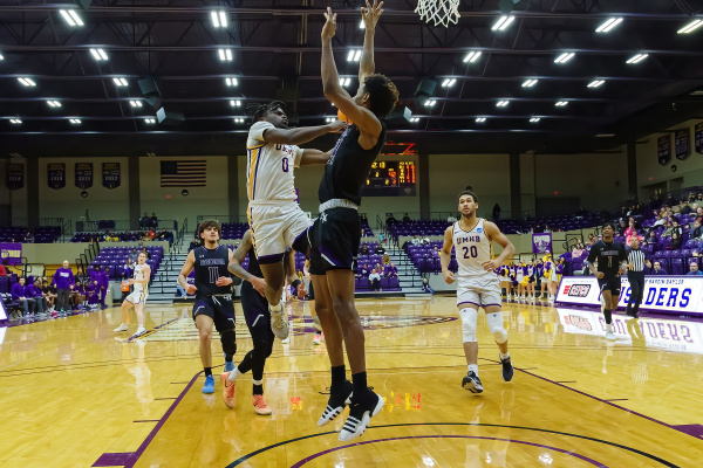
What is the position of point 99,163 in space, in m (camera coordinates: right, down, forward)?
(-15.04, -4.22, 33.97)

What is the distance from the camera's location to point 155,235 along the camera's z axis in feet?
99.1

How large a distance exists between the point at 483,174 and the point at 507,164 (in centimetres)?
169

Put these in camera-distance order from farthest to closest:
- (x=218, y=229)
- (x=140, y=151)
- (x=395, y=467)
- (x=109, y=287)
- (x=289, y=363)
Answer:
1. (x=140, y=151)
2. (x=109, y=287)
3. (x=289, y=363)
4. (x=218, y=229)
5. (x=395, y=467)

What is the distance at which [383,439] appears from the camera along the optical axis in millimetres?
4020

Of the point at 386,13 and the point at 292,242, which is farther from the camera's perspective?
the point at 386,13

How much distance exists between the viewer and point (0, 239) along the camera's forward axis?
29.2 meters

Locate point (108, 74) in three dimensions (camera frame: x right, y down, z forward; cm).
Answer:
(-892, -586, 2091)

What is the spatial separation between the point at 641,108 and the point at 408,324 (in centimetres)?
1992

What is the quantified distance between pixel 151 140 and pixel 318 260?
94.7 feet

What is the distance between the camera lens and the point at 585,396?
5.21m

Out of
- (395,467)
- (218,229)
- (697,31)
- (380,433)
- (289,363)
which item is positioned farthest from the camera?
(697,31)

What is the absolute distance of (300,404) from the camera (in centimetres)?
521

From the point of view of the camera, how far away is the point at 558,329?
11328 millimetres

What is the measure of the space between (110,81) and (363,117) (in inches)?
900

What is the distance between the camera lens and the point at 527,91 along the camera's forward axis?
25.5 meters

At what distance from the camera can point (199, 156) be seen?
34125mm

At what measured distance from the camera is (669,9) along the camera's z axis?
17500mm

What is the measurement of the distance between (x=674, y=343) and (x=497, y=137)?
2427cm

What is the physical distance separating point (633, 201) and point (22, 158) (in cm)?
3434

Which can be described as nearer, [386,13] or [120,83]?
[386,13]

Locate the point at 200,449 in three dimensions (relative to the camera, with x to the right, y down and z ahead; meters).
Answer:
(-1.01, 1.45, 3.83)

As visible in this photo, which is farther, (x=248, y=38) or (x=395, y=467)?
(x=248, y=38)
